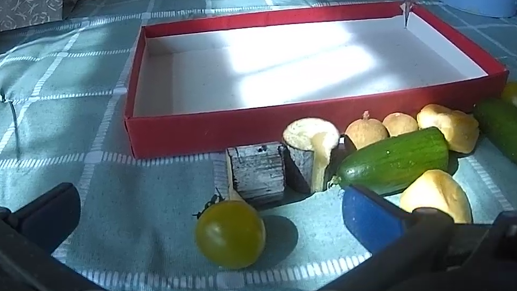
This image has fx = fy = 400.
- Seen from the camera, does the round green tomato at pixel (228, 231) appear farther or closer than the red box at pixel (211, 84)?
A: closer B: farther
- A: closer
- Is the round green tomato at pixel (228, 231) less broad than 1.8 centimetres?
A: No B: Yes
- A: No
- As seen in the frame, should the red box at pixel (211, 84) be carried up or down to reach the round green tomato at pixel (228, 231)?
A: down B: up
- A: down
